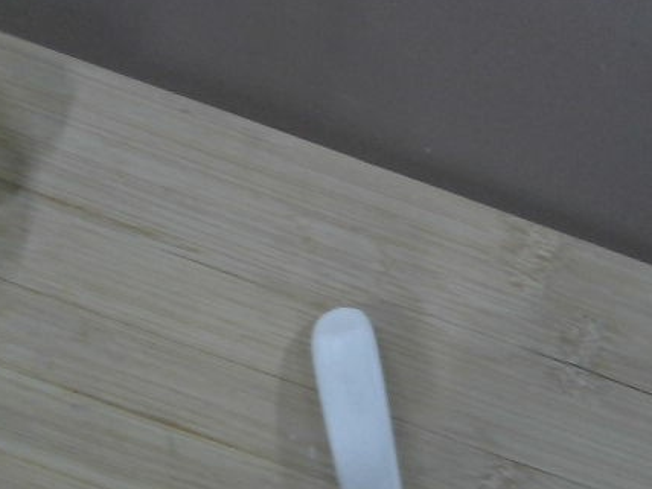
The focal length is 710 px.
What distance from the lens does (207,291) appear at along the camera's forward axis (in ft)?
0.64

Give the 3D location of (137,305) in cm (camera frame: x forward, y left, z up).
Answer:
(19.5, 5.2, -1.7)

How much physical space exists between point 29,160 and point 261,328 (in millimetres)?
78

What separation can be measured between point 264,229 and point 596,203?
0.323ft

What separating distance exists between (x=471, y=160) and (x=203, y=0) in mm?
91

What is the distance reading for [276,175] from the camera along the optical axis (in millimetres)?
195

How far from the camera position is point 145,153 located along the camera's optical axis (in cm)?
19.4

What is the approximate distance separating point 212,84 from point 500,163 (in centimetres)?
8.8

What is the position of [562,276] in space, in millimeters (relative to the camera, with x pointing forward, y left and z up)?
(199, -66, -9)

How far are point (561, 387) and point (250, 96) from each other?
12.2cm

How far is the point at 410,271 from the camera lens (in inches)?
7.77

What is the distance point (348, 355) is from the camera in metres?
0.18

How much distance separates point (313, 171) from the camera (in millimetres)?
196

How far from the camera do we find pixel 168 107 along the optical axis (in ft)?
0.64

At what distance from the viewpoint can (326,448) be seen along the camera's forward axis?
0.648 ft

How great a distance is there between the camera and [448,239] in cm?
19.7

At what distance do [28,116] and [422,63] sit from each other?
4.41 inches

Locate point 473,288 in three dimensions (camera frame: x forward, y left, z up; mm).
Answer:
(198, -41, -12)
